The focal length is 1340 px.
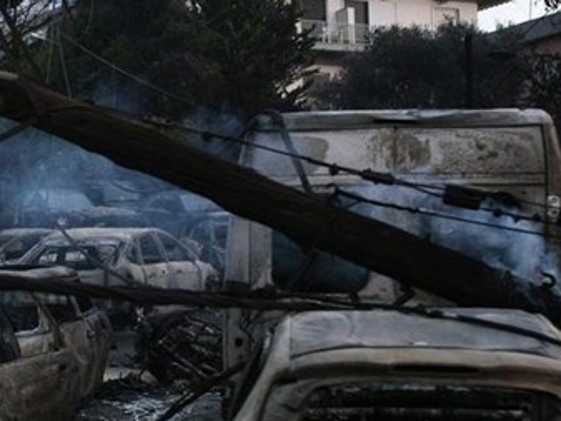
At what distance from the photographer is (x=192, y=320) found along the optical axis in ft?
49.0

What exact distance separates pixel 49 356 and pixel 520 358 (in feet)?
15.7

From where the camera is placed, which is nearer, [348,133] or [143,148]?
[143,148]

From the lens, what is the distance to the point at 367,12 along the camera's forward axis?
67708 mm

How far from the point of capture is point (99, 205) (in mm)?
24791

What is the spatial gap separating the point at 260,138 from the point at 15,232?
6.48m

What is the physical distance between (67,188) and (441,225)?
15249 mm

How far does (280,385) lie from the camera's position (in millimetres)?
5161

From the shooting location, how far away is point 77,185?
25243 millimetres

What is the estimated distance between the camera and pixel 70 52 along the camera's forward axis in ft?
113

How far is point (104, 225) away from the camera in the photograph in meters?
21.3

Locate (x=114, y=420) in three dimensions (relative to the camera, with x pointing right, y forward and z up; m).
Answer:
(-1.56, 12.46, -1.98)

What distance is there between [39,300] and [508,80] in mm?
33608

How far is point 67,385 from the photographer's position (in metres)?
9.48

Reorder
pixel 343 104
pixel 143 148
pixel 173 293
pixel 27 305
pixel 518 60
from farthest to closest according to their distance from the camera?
pixel 343 104
pixel 518 60
pixel 27 305
pixel 143 148
pixel 173 293

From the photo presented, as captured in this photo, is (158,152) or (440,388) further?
(158,152)

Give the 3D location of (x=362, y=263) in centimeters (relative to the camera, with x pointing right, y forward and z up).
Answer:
(51, 858, -34)

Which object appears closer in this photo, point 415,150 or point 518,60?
point 415,150

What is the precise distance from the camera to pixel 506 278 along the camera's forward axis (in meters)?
8.91

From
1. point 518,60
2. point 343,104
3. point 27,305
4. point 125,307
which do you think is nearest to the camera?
point 27,305

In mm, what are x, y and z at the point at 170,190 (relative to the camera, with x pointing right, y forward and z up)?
(-2027, 24768, 375)

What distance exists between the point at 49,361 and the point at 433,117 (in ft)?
12.7

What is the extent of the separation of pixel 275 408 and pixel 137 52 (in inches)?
1335
